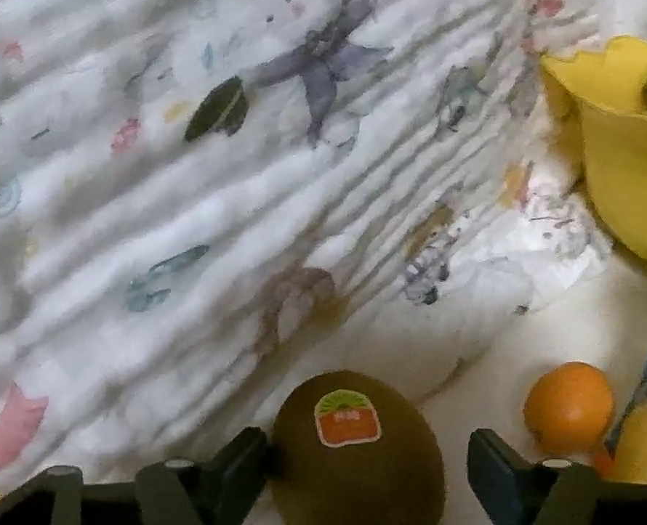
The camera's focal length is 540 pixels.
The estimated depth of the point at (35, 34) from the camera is 9 centimeters.
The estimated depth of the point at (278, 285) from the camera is 16 centimeters.
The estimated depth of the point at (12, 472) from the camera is 11 centimeters.
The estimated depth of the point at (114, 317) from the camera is 12 centimeters.
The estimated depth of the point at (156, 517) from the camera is 8 centimeters.
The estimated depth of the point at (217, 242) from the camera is 14 centimeters.
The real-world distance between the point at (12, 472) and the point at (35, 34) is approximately 10 centimeters.
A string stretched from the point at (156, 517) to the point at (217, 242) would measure 7 centimeters.
